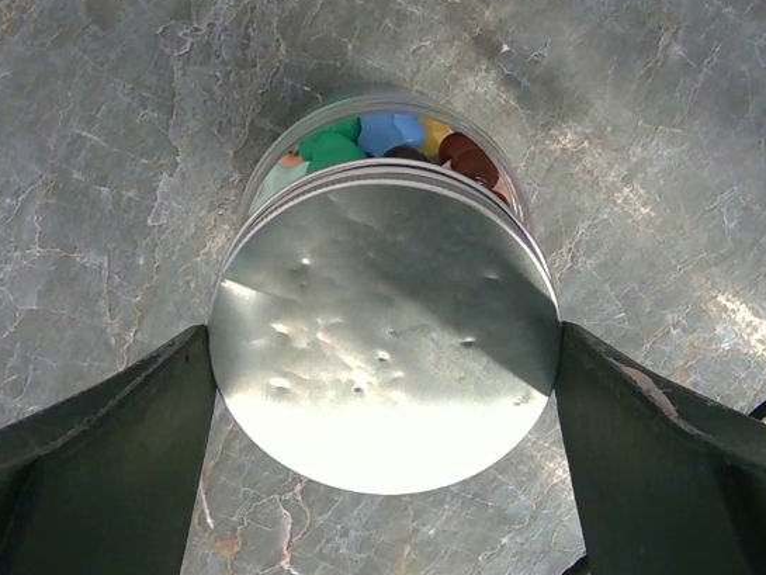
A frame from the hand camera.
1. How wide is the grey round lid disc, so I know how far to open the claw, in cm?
about 7.9 cm
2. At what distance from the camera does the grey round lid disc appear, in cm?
about 13.7 cm
